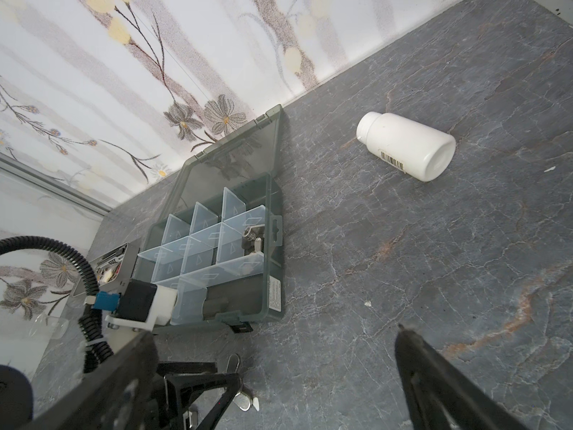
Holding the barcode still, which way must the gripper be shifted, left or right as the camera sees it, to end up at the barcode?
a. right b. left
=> a.
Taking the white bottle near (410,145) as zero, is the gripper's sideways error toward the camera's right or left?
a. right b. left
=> b.
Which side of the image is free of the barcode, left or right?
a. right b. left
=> b.
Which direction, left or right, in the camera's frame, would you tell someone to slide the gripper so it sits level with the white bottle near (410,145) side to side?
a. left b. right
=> b.
